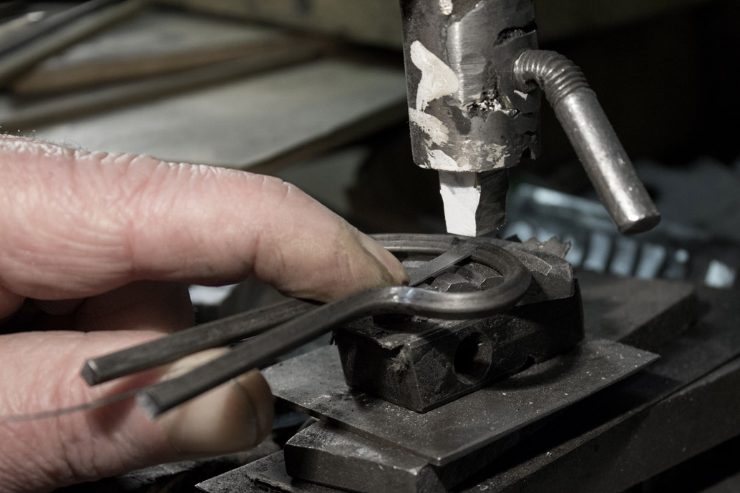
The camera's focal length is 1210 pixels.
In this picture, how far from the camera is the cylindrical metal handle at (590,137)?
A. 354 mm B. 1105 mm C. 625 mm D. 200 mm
D
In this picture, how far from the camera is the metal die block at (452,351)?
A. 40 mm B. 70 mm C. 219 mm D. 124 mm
C
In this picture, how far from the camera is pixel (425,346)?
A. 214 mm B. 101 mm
A
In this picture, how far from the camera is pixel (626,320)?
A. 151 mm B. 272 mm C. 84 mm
B
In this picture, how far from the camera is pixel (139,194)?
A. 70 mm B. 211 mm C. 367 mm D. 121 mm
B
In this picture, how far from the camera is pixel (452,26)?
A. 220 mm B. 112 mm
A
